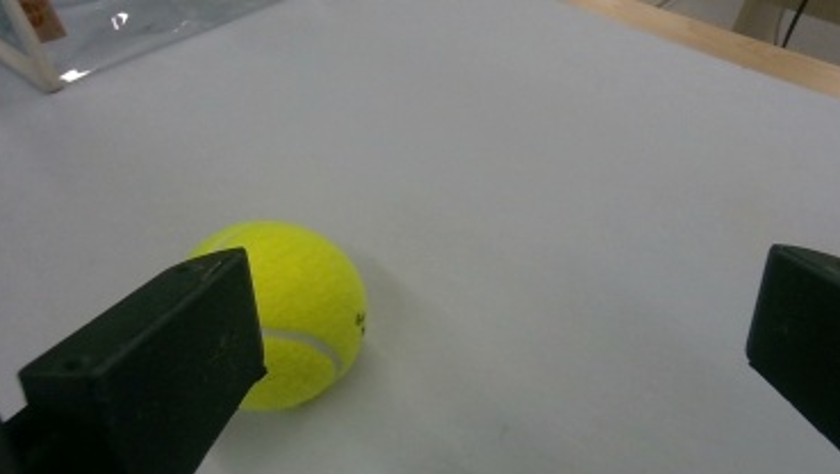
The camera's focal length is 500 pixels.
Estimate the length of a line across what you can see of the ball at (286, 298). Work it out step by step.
Actual size ≈ 6.0 cm
Edges: (260, 223), (319, 393)
Size in pixels = √((319 − 260)² + (393 − 223)²) = 180 px
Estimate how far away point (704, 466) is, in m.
0.178
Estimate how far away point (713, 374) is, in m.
0.202
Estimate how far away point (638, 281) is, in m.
0.233
